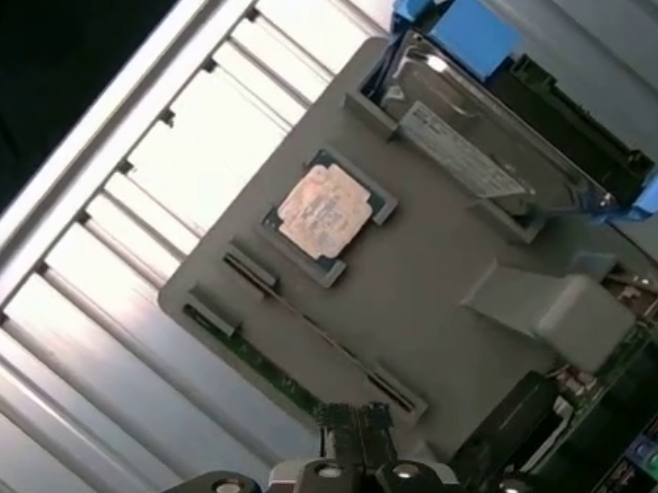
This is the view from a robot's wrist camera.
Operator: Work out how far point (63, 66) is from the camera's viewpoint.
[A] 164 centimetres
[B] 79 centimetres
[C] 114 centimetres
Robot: [C] 114 centimetres
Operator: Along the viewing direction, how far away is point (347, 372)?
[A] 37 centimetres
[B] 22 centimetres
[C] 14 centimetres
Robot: [A] 37 centimetres
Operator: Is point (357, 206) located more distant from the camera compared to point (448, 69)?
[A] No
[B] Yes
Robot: [B] Yes
